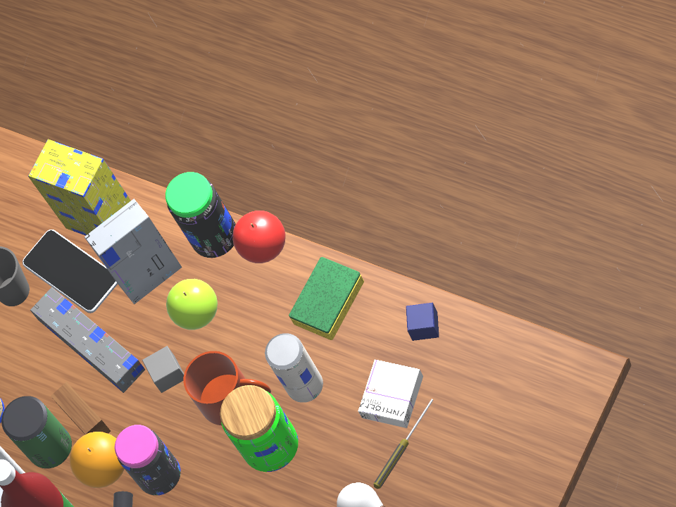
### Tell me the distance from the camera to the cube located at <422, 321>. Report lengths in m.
3.88 m

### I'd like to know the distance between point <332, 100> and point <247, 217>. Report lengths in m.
1.20 m

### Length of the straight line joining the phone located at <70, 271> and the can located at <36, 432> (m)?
0.31 m

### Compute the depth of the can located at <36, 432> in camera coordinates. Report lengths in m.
3.85 m

